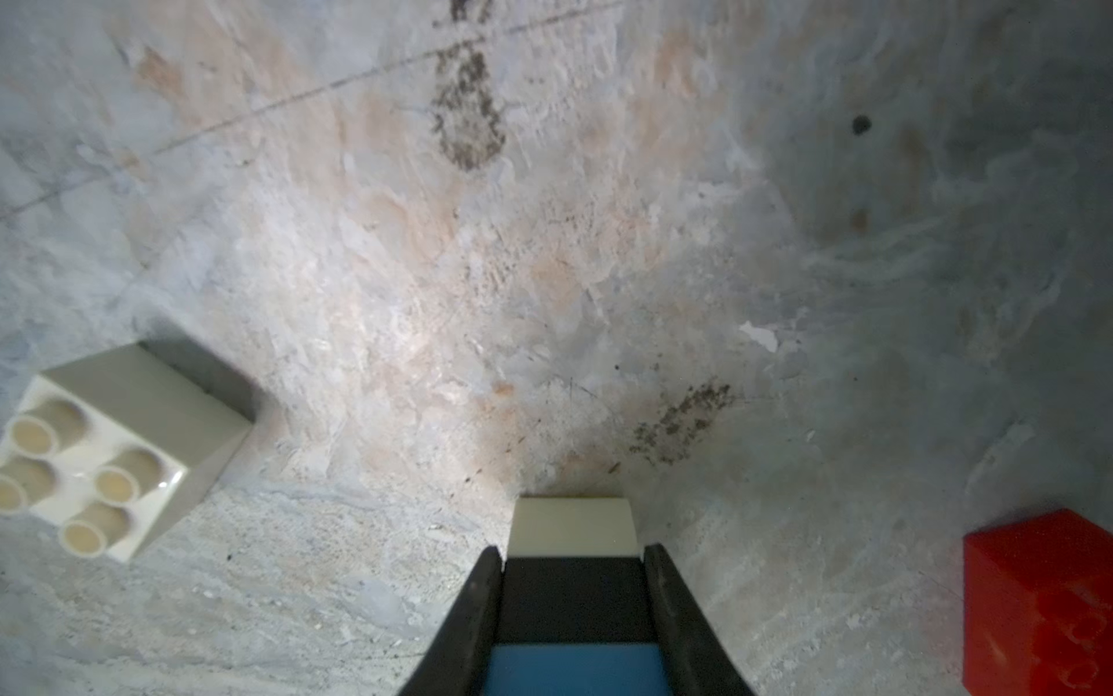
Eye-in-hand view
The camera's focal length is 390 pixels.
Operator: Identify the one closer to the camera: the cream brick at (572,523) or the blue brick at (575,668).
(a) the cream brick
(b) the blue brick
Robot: b
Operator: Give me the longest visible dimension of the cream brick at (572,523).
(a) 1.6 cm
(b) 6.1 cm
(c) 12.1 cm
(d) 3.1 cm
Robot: d
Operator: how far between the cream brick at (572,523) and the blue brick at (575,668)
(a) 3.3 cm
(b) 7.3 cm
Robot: a
